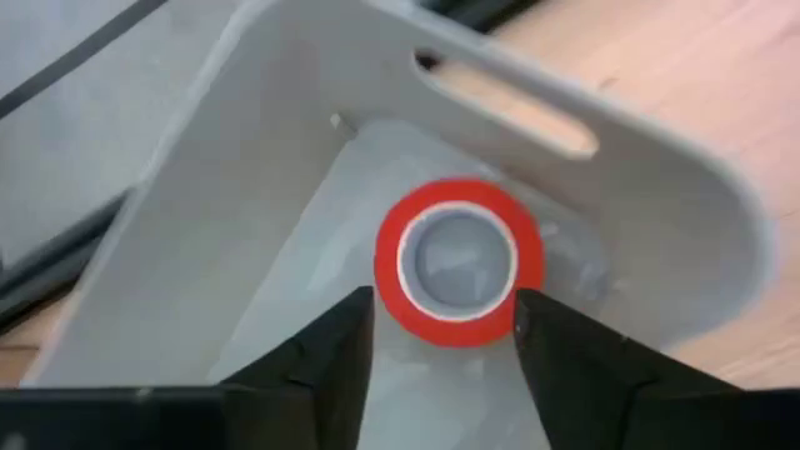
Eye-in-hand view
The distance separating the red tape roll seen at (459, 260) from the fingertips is 3.8 cm.
